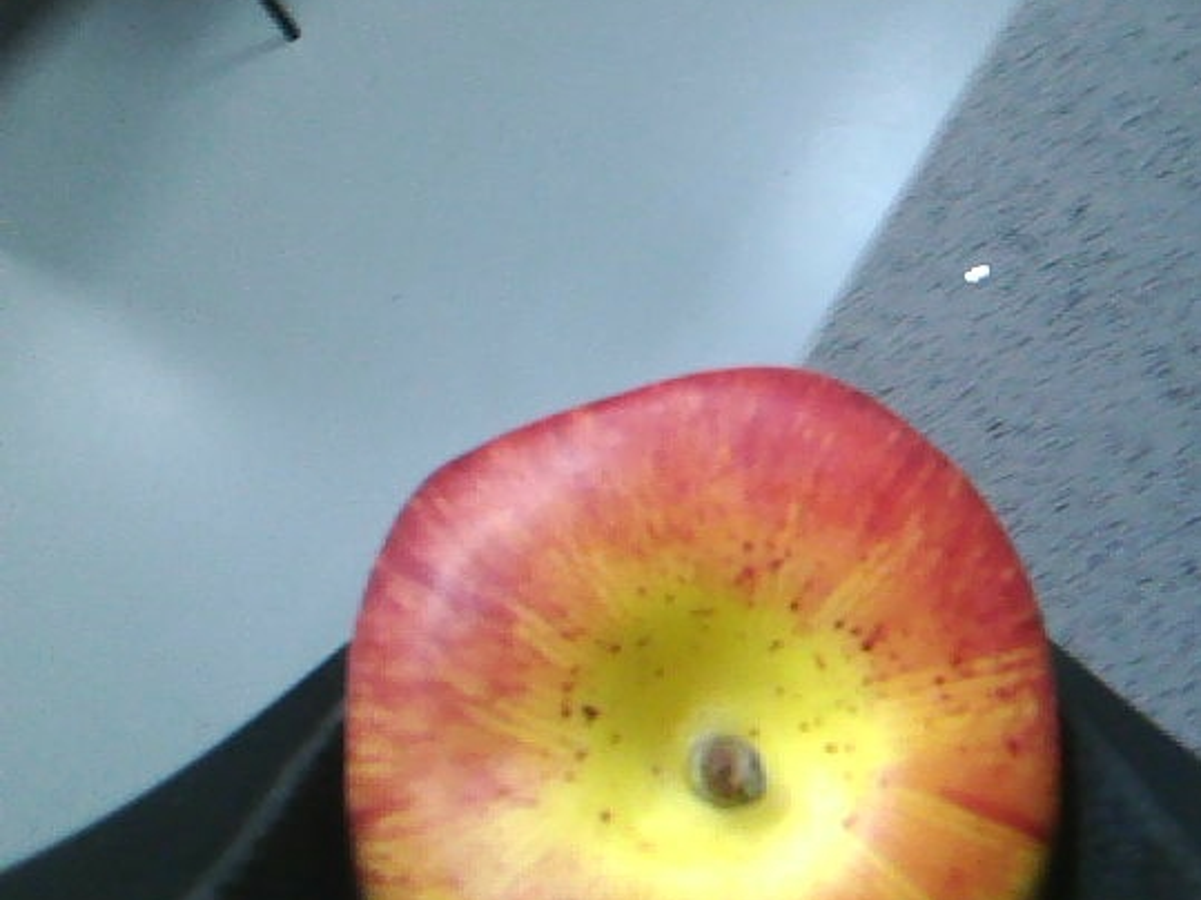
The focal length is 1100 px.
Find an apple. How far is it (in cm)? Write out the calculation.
Location: (705, 734)
Edges: (350, 685), (1050, 685)
Apparent size = 1050 - 350 = 700 px
Actual size ≈ 6.0 cm
Depth = focal length × actual size / apparent size = 1100 × 6.0 / 700 = 9.4 cm
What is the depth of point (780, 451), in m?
0.101
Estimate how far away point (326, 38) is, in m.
1.459
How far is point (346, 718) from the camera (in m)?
0.093
